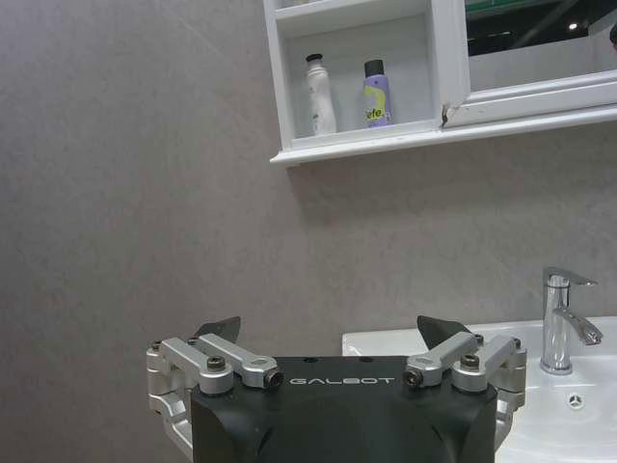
Question: Find which of point column 375, row 344 and point column 442, row 56 lies farther from the camera.
Options: point column 375, row 344 | point column 442, row 56
Answer: point column 375, row 344

Question: From the camera, how far is point column 592, row 442?
Options: 132.8cm | 62.5cm
Answer: 62.5cm

Question: What's the length of the vector from point column 442, row 56 to point column 375, row 344?
Options: 54.5cm | 102.9cm
Answer: 54.5cm

Question: Depth to point column 527, row 158, please.
Options: 15.1cm | 6.9cm | 70.9cm | 32.7cm
Answer: 70.9cm

Question: What's the depth to point column 442, row 193?
Options: 107.4cm | 74.3cm | 51.4cm
Answer: 74.3cm

Question: How far is point column 527, row 158 away from point column 592, row 442?
Options: 49.9cm | 93.5cm
Answer: 49.9cm

Question: Point column 564, row 268 — depth?
Options: 155.3cm | 72.9cm | 34.2cm
Answer: 72.9cm

